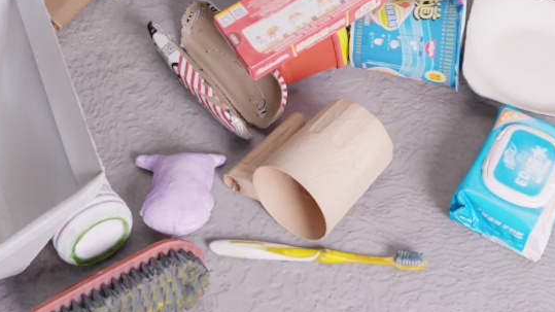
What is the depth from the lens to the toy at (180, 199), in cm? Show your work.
Opposite edges: (135, 160), (225, 160)
Physical size across the view: about 8.0 cm
Apparent size = 225 - 135 = 90 px
Focal length: about 940 px
Distance from the camera = focal length * physical size / apparent size = 940 * 8.0 / 90 = 83.6 cm
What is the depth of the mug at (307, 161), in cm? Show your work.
Opposite edges: (365, 108), (271, 217)
Physical size across the view: about 13.0 cm
Apparent size = sqrt((365 - 271)^2 + (217 - 108)^2) = 144 px
Distance from the camera = focal length * physical size / apparent size = 940 * 13.0 / 144 = 84.9 cm
